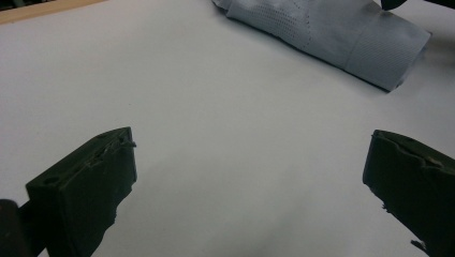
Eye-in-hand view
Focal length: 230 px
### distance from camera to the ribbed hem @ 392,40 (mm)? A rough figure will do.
237 mm

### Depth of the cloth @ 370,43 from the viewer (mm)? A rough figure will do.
245 mm

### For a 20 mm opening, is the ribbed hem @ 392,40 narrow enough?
nope

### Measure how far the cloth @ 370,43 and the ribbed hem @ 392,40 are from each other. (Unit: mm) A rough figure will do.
19 mm

